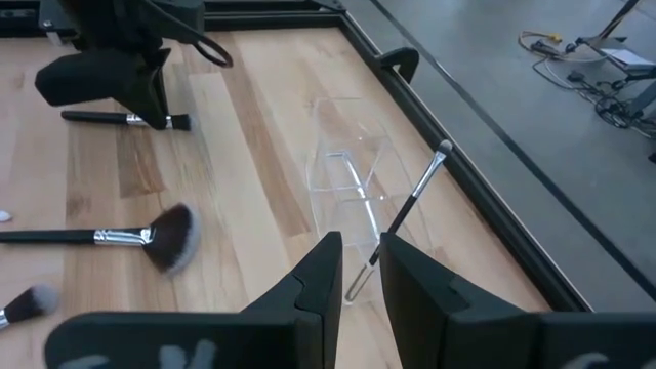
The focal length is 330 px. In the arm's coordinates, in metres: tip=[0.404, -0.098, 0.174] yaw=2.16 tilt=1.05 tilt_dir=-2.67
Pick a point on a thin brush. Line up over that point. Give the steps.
Thin brush: at (445, 148)
Where the gripper would land: (292, 363)
Error right in the picture ≈ 0.097 m
Error up in the picture ≈ 0.135 m
Picture right, in the arm's axes = (cos(yaw), sin(yaw)) = (cos(2.16), sin(2.16)) = (-0.556, 0.831)
Picture up, in the arm's axes = (-sin(yaw), cos(yaw)) = (-0.831, -0.556)
Move = error right × picture right + error up × picture up = 0.097 × (-0.556, 0.831) + 0.135 × (-0.831, -0.556) = (-0.166, 0.006) m
Goal = tip + move = (0.404, -0.098) + (-0.166, 0.006) = (0.238, -0.092) m
Length of the move = √((-0.166)² + 0.006²) = 0.166 m
Lined up to begin with (within 0.02 m)? 0.166 ≥ 0.02, so no
